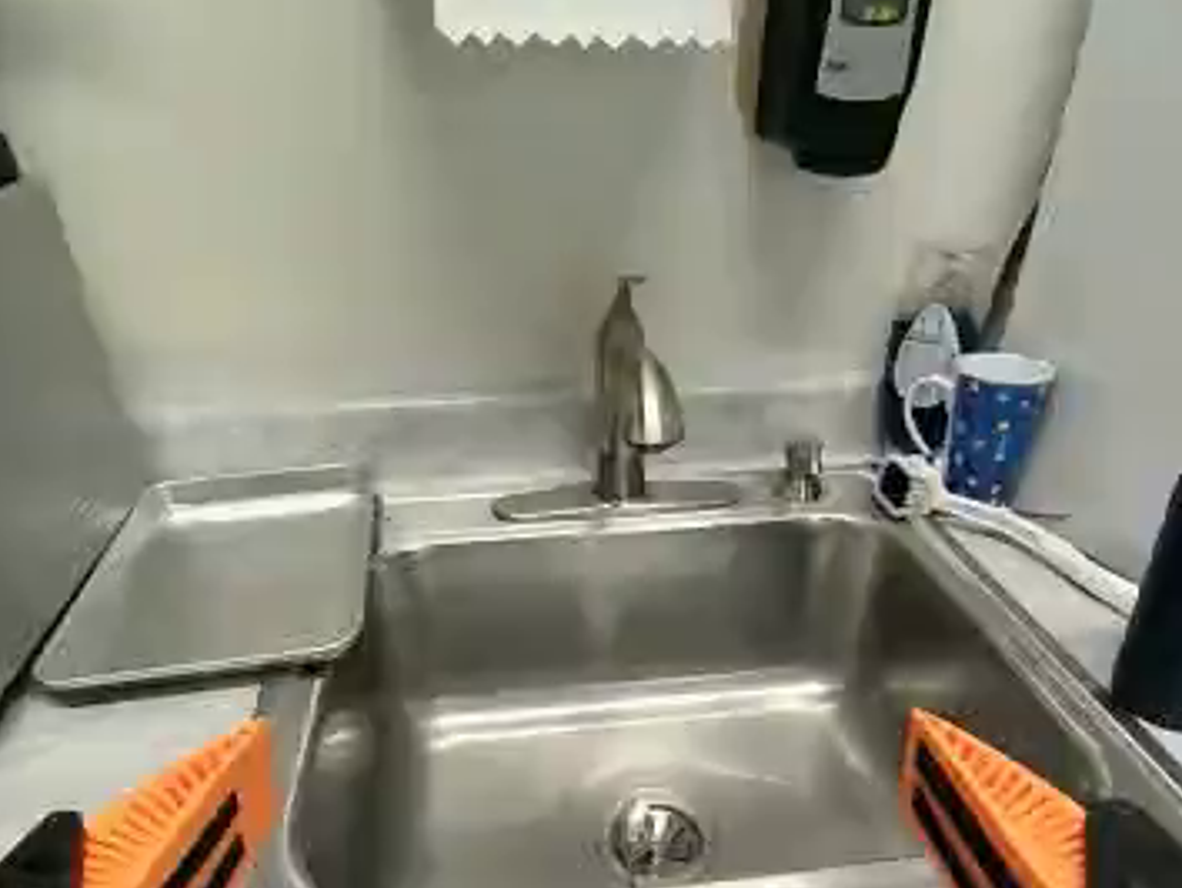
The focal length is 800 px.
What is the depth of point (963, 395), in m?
0.771
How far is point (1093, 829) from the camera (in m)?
0.128
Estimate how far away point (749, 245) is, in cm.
82.0
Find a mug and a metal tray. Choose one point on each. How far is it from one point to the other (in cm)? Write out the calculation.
Mug: pixel (993, 432), depth ≈ 76.5 cm
Metal tray: pixel (215, 582), depth ≈ 71.1 cm
Difference across the image ≈ 73.7 cm
Depth difference = 76.5 - 71.1 = 5.4 cm
Distance = √(difference across the image² + depth difference²) = √(73.7² + 5.4²) = 73.9 cm
